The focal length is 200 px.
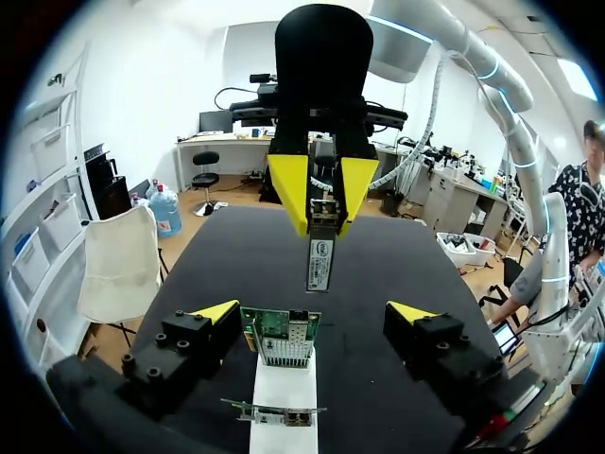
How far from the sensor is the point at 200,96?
221.8 centimetres

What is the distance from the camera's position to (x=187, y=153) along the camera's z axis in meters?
2.293

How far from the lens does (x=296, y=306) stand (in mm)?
318

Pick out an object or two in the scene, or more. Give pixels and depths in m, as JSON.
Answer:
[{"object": "network card", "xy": [281, 335], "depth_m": 0.160}, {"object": "optical module", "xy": [320, 258], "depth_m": 0.107}]

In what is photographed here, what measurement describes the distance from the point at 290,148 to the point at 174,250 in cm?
183.3

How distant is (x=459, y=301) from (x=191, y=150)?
3204 millimetres

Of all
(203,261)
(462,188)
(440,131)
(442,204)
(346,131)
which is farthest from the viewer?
(440,131)

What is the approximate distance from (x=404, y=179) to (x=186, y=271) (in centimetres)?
263.2

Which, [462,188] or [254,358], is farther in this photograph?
[462,188]

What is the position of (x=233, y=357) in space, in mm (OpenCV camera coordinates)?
(-112, 178, 225)

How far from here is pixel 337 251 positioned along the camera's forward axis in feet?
1.493

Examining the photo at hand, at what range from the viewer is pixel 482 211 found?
1.610 metres

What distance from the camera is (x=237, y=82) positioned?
7.141ft

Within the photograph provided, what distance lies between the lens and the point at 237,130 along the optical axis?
2.563 m

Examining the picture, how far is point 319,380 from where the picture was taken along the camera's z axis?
21.3cm

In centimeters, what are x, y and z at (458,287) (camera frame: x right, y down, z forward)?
(35.4, 13.4, 36.9)

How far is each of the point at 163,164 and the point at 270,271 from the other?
2533 mm

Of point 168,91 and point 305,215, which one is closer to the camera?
point 305,215
